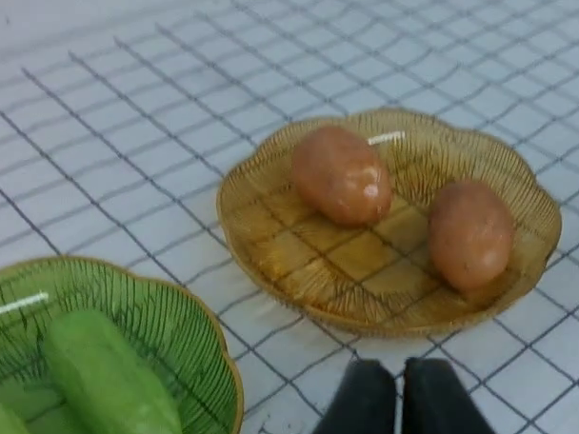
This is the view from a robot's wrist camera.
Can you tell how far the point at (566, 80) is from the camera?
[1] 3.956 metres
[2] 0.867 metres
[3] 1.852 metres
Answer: [2]
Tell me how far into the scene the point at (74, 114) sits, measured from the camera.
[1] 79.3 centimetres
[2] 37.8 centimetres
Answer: [1]
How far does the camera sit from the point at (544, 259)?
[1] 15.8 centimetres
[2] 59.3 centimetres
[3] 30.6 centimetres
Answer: [2]
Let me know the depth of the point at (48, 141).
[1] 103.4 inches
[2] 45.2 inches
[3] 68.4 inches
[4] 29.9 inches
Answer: [4]
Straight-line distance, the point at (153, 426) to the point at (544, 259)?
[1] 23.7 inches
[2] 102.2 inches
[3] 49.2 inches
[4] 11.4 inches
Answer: [4]
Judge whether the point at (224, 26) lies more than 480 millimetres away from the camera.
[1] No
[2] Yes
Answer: [2]
